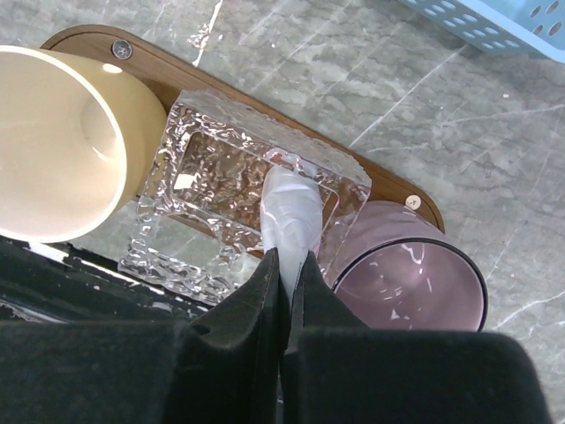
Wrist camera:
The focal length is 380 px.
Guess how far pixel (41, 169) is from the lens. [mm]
210 mm
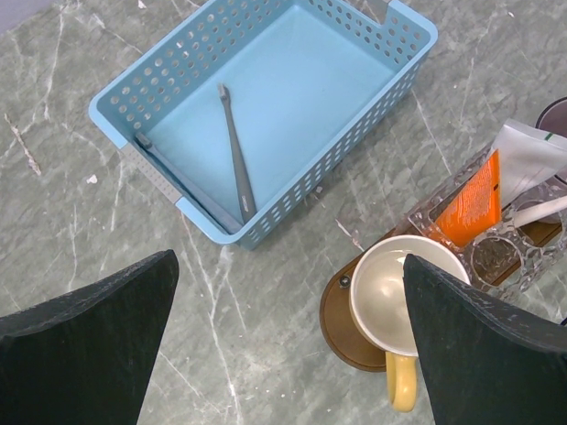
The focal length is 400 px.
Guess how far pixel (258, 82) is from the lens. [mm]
476 mm
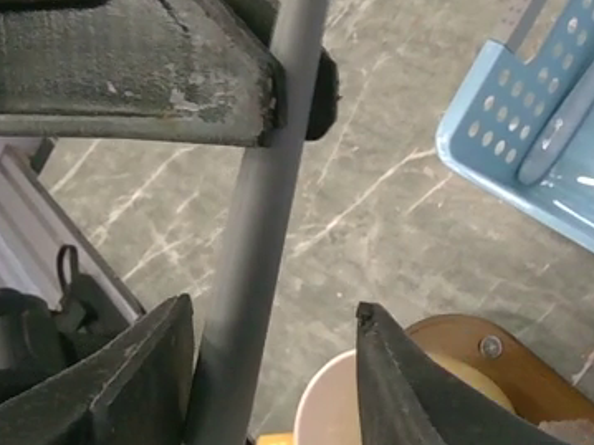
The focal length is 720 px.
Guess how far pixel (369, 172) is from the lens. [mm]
479 mm
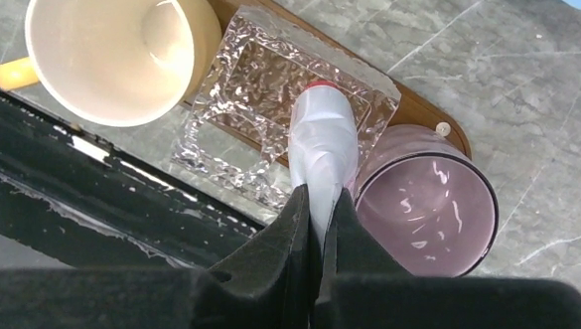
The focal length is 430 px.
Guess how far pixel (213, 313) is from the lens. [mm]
40 mm
